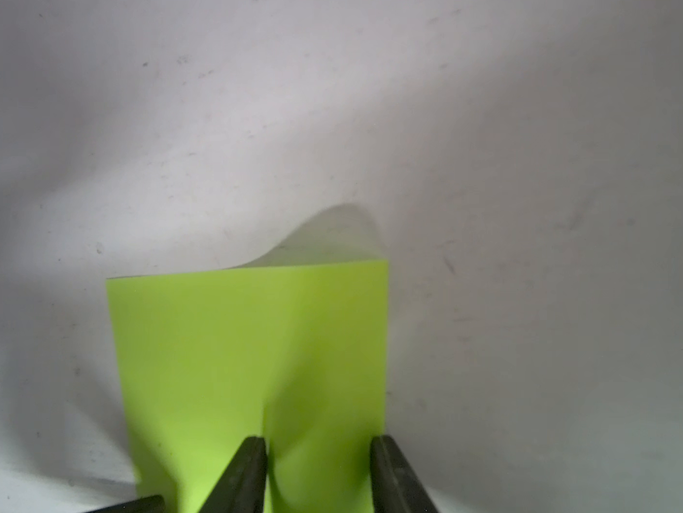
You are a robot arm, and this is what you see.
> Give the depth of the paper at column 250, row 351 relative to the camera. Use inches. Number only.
3.8
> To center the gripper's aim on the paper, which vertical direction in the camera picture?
up
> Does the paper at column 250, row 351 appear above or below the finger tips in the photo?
above
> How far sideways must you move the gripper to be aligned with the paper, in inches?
0.8 to the left
